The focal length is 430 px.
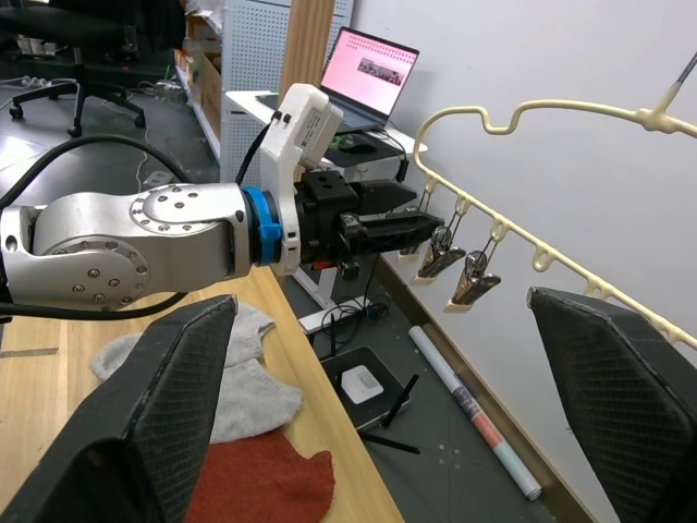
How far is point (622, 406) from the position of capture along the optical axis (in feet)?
0.232

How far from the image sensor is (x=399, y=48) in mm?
1245

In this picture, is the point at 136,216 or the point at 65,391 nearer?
the point at 136,216

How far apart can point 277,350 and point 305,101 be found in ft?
1.021

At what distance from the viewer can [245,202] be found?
273 millimetres

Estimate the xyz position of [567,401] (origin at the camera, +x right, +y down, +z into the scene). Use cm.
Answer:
(4.7, 3.1, 9.1)

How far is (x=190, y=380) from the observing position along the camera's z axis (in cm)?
7.6

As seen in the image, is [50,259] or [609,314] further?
[50,259]

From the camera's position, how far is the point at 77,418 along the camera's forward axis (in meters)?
0.060

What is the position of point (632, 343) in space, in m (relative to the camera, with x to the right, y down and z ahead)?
(0.047, 0.014, 0.070)

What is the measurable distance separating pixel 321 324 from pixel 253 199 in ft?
3.462

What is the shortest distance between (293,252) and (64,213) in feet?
0.426

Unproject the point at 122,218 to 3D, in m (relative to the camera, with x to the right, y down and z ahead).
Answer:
(-0.127, -0.022, 0.235)

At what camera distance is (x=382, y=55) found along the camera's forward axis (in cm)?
127.5

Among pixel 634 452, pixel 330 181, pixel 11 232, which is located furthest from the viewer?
pixel 330 181

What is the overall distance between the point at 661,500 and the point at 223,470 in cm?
37.2

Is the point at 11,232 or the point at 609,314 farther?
the point at 11,232

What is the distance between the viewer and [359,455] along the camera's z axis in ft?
1.348

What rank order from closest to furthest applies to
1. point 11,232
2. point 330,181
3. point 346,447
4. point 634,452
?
point 634,452, point 11,232, point 330,181, point 346,447

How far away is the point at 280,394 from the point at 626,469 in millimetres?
390

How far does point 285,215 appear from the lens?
27.2cm

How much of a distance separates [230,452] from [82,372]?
17.2cm

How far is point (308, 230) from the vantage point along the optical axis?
29.0cm
